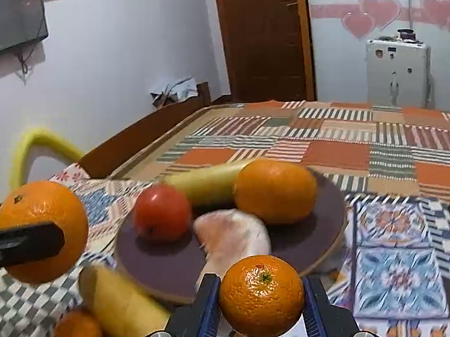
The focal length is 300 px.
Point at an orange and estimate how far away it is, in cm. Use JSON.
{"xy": [260, 291], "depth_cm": 10.3}
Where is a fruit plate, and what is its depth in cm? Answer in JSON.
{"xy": [167, 271], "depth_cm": 21.0}
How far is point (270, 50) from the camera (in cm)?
245.7
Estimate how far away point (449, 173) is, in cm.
64.4
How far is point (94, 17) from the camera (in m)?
1.243
